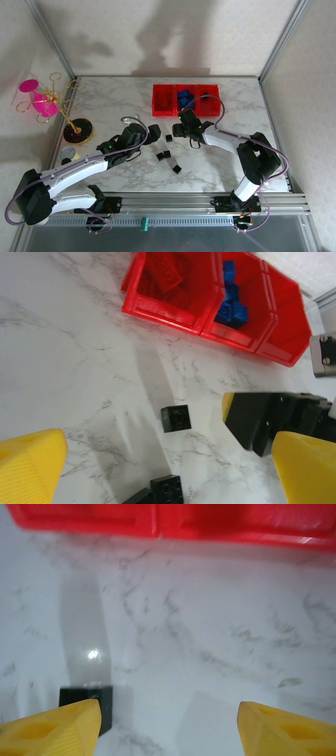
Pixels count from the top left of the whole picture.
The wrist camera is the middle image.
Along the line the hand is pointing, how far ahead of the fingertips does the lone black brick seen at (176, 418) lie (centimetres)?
13.2 centimetres in the pointing direction.
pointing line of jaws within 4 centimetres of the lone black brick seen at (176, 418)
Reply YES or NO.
NO
